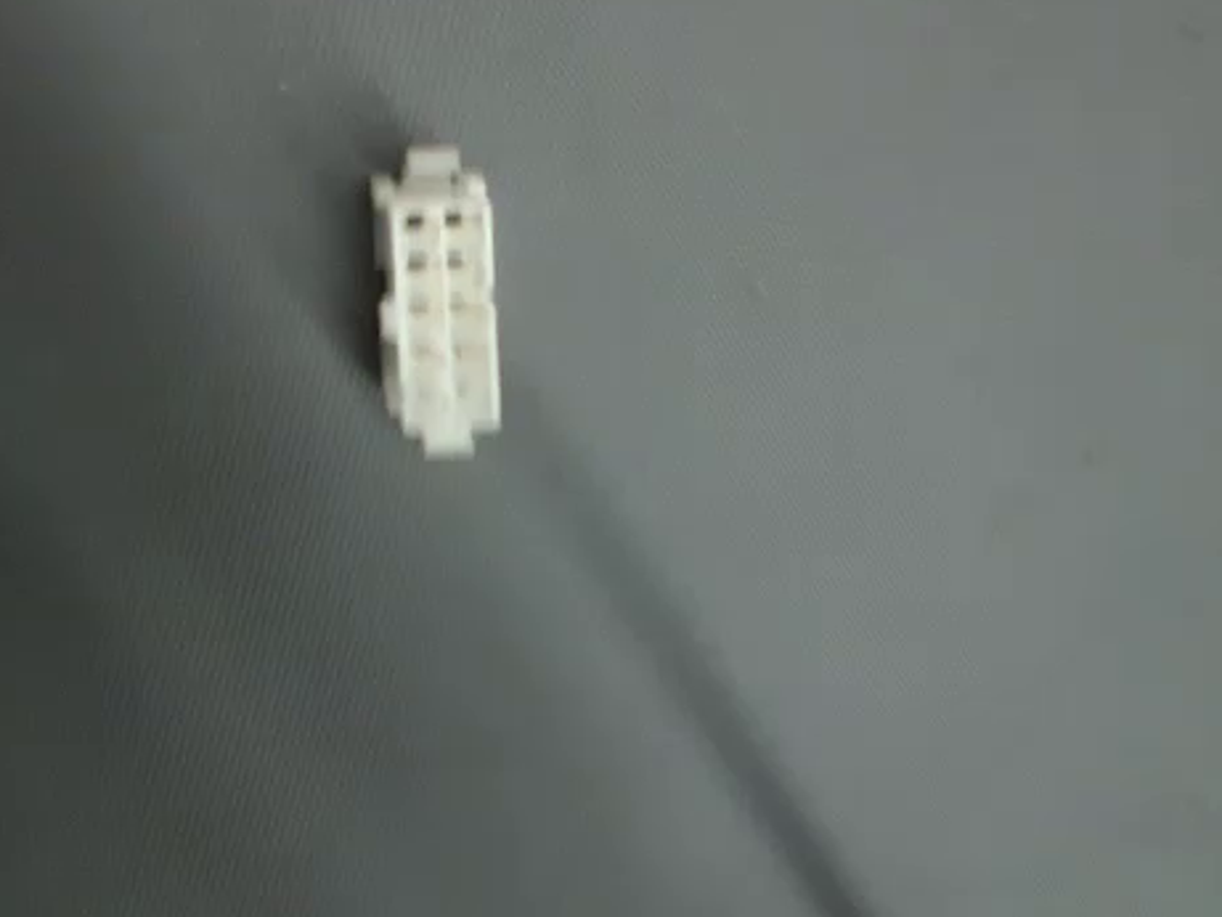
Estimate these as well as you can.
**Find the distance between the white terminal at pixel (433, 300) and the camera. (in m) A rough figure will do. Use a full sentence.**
The white terminal at pixel (433, 300) appears at a camera distance of 0.17 metres.

